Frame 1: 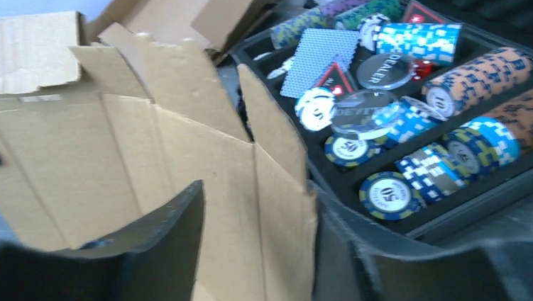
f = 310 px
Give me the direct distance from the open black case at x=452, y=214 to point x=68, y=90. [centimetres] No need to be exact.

28

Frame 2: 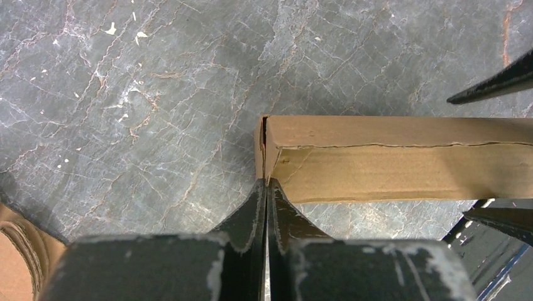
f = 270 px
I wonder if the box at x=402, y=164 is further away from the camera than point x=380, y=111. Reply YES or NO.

NO

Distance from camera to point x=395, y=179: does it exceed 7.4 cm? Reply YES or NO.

YES

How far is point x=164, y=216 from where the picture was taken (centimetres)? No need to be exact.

23

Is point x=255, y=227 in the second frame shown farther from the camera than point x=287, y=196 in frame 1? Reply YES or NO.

NO

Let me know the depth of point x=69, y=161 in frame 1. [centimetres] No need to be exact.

24

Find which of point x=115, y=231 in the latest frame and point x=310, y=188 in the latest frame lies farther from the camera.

point x=115, y=231 in the latest frame

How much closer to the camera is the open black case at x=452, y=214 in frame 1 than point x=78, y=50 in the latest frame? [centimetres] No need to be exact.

3

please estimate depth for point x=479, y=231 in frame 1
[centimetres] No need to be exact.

24

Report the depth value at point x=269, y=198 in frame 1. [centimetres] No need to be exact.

14

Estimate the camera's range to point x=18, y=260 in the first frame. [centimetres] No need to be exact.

4

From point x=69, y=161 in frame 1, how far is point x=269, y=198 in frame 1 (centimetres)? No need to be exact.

19

